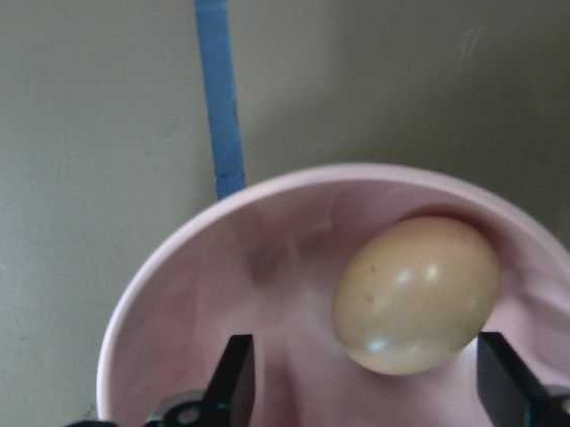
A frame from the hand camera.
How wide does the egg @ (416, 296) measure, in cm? 5.6 cm
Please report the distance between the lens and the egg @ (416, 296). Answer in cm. 13.8 cm
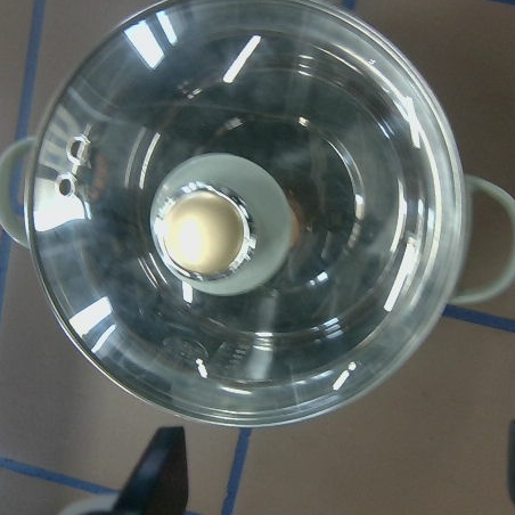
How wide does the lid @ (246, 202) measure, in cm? 24.0 cm
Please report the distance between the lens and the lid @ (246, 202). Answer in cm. 24.0 cm
